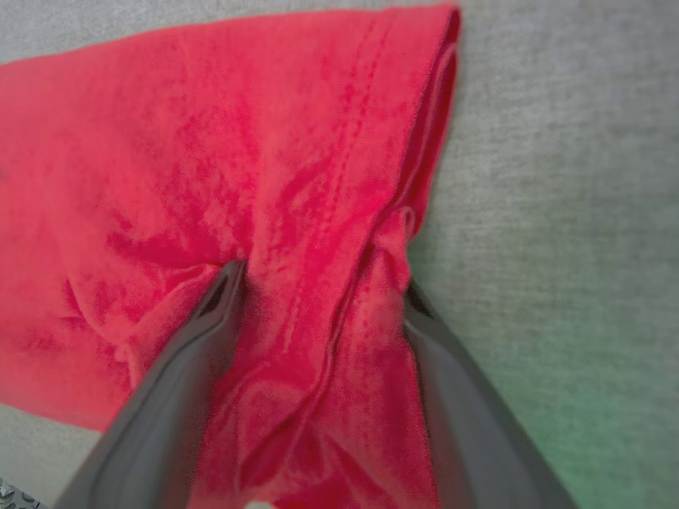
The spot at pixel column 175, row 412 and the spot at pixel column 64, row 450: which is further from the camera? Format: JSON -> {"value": "spot at pixel column 64, row 450"}
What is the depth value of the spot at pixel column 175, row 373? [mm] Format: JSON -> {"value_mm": 67}
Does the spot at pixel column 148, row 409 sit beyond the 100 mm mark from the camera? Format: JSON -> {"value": false}
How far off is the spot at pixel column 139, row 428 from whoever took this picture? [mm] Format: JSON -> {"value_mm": 58}
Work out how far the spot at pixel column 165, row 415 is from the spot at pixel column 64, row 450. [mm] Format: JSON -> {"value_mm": 138}
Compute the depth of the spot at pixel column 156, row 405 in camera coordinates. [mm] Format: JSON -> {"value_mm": 61}
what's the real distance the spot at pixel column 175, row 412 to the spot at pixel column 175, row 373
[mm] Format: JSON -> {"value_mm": 8}
